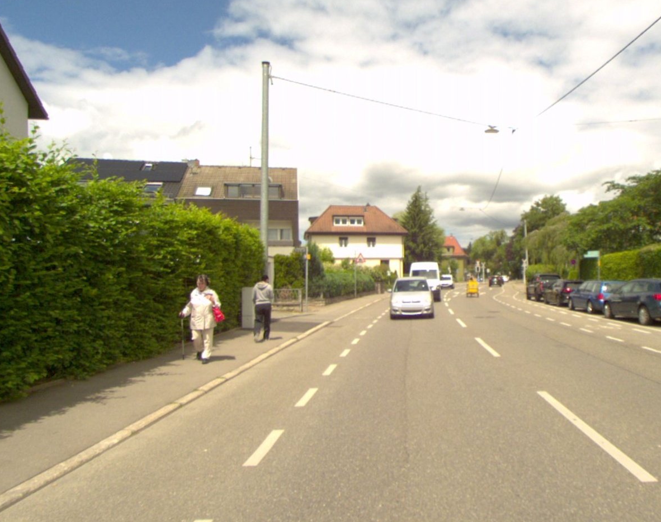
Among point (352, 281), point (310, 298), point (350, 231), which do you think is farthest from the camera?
point (350, 231)

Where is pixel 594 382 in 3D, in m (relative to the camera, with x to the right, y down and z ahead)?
(4.01, 1.83, 7.08)

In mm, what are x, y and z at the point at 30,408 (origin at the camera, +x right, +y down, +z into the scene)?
(-3654, 1876, 6991)

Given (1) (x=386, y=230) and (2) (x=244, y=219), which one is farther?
(1) (x=386, y=230)

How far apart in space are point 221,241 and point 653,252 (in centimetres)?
2010

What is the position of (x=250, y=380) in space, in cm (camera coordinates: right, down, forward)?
(-127, 206, 894)

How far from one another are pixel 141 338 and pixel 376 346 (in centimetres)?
518

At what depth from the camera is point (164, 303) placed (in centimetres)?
1094

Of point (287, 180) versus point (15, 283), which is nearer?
point (15, 283)

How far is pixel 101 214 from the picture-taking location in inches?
339

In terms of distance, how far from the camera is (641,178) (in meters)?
29.6

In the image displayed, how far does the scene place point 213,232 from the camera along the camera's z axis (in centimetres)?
1288

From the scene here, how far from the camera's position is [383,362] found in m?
9.90

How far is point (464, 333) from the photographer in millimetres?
13774

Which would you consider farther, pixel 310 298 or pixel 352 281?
pixel 352 281

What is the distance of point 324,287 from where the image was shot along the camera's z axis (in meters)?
28.3

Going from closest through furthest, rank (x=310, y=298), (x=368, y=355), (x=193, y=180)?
(x=368, y=355) → (x=310, y=298) → (x=193, y=180)

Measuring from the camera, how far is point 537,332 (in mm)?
13537

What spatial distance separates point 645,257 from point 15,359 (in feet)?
82.6

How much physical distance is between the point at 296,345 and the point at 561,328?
319 inches

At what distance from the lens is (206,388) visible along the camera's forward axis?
26.8 feet

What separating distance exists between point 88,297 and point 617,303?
15.8m

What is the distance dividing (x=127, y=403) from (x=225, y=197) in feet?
99.9
